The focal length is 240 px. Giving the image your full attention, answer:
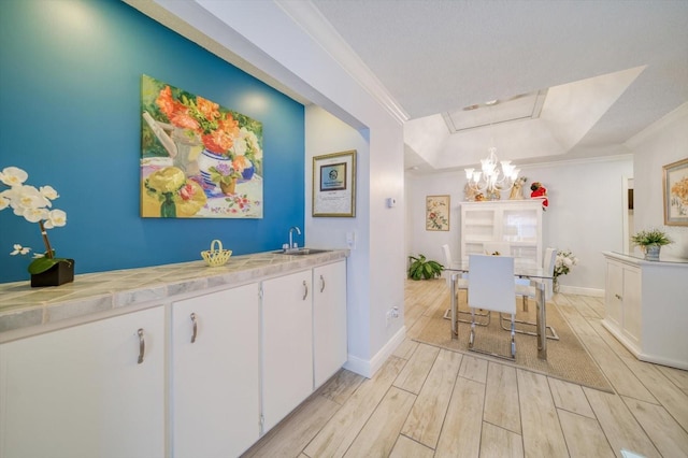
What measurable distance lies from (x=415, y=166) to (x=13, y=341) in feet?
16.7

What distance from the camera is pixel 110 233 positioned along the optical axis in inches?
51.2

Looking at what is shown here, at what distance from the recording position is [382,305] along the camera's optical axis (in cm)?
235

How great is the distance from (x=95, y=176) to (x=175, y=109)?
1.98 ft

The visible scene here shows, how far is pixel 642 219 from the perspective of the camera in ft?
9.93

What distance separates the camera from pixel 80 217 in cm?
120

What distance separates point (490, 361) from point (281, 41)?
3045 millimetres

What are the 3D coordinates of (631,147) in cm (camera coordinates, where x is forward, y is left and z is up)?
(334, -395, 111)

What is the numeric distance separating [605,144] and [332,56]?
169 inches

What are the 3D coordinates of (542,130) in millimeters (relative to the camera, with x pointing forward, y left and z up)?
(4043, -3301, 1637)

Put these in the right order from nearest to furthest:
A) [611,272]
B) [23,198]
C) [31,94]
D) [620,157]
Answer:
[23,198], [31,94], [611,272], [620,157]

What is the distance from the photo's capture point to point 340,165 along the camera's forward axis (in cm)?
226

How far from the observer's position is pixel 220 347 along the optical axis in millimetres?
1213

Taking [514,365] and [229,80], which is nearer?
[229,80]

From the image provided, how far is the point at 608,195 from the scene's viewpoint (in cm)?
418

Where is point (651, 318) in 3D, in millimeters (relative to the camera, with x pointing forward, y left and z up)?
(2262, -2868, -836)

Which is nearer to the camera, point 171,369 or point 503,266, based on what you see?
point 171,369

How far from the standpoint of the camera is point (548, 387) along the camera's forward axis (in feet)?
6.41

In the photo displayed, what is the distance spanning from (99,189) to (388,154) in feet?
7.08

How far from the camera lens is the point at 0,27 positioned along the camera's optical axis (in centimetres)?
101

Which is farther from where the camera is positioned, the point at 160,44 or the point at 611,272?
the point at 611,272

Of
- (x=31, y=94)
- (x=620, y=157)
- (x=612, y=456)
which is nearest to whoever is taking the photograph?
(x=31, y=94)

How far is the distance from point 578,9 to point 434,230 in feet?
15.2
